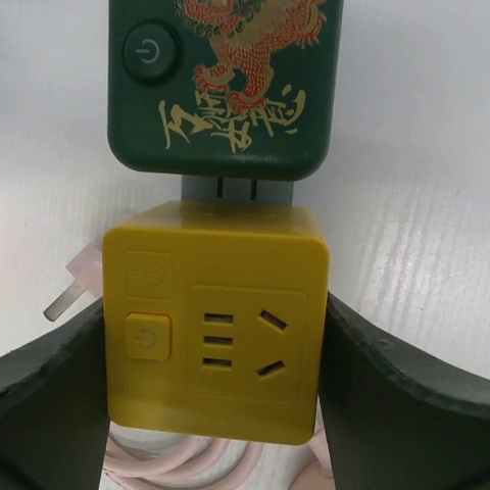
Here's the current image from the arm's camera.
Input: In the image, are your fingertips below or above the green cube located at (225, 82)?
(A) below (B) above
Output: A
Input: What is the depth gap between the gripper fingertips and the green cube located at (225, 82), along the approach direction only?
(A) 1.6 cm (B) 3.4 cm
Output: A
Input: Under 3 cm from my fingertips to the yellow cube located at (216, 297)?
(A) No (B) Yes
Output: A
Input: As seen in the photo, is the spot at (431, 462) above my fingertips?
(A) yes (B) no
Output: B
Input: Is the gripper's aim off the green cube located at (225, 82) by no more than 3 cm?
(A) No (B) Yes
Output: A
